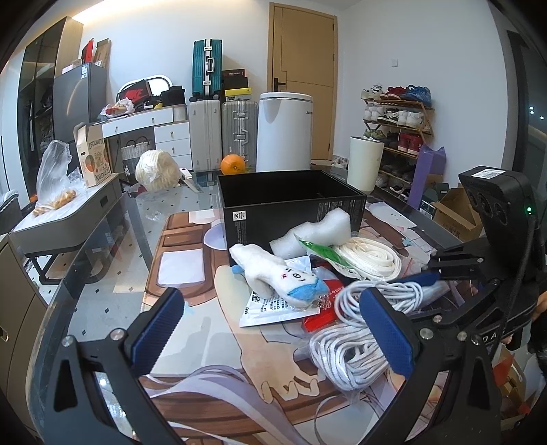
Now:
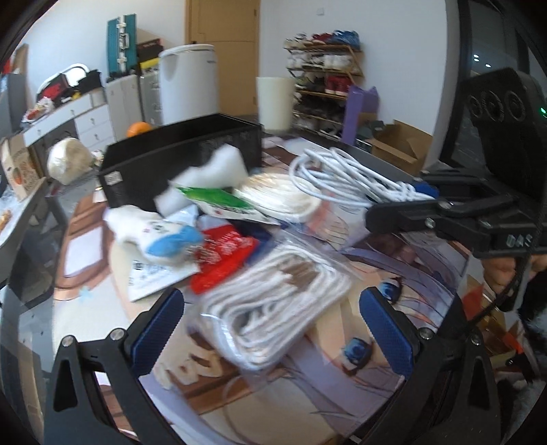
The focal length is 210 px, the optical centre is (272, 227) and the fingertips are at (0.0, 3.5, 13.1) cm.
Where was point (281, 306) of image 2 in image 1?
[376, 347]
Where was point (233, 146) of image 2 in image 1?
[344, 211]
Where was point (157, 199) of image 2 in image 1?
[273, 243]
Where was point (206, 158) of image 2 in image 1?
[320, 217]
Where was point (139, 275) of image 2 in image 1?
[259, 307]
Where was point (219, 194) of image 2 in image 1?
[330, 252]
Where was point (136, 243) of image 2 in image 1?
[269, 283]
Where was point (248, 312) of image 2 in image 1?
[353, 347]
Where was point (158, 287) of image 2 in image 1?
[275, 320]
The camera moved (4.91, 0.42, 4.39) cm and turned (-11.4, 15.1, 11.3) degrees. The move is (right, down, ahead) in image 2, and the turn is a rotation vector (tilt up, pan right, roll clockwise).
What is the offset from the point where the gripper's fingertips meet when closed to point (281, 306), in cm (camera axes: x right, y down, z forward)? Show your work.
Same point in image 1: (376, 347)
Lens distortion: too large to triangulate
Depth by eye: about 11.5 cm
Right of the camera: about 0.5 cm
Down from the camera: about 4.6 cm
From the fingertips = (right, down, depth) - fingertips = (0.5, 4.6, 11.5) - (0.0, 3.5, 13.1) = (0.5, 1.1, -1.6) cm
Between the fingers? yes
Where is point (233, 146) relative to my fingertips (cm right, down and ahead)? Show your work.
Same point in image 1: (344, 211)
Lens distortion: too large to triangulate
Depth by eye: about 19.0 cm
Right of the camera: about -3.8 cm
Down from the camera: about -7.8 cm
From the fingertips = (right, down, depth) - fingertips = (-3.8, -7.8, 19.0) - (0.0, 3.5, 13.1) = (-3.8, -11.3, 5.9) cm
Between the fingers? no
